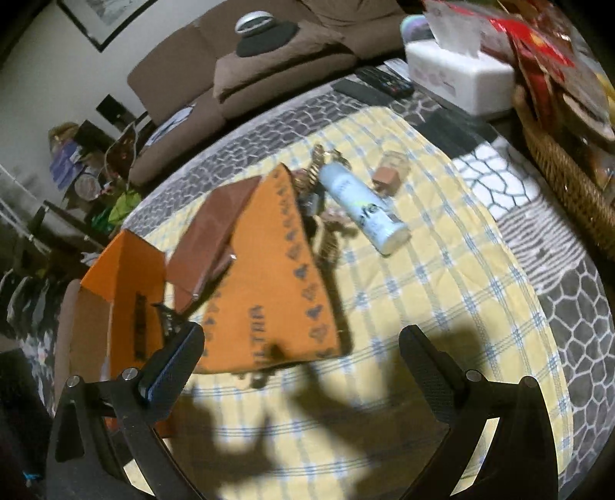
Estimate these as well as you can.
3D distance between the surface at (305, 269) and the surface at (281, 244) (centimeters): 3.3
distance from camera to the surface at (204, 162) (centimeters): 48.6
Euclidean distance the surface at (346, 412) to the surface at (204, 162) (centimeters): 54.2
